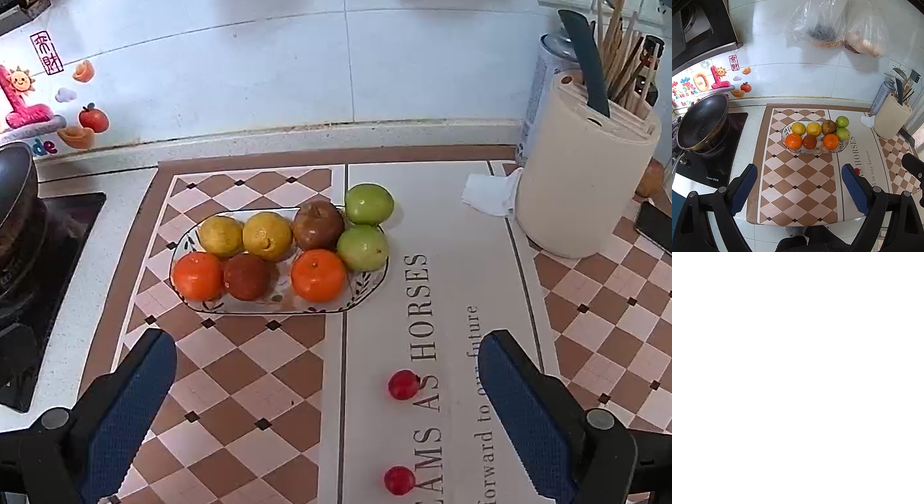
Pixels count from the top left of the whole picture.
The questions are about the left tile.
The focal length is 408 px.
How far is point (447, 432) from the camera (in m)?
0.36
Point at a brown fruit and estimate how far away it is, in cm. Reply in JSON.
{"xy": [319, 226], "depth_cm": 47.7}
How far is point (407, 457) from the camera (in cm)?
35.4
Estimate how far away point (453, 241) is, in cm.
51.7
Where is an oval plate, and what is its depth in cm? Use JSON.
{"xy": [363, 289], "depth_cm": 46.5}
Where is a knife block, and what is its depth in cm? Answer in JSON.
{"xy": [584, 183], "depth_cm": 38.9}
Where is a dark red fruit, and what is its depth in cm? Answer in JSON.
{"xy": [249, 276], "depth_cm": 45.3}
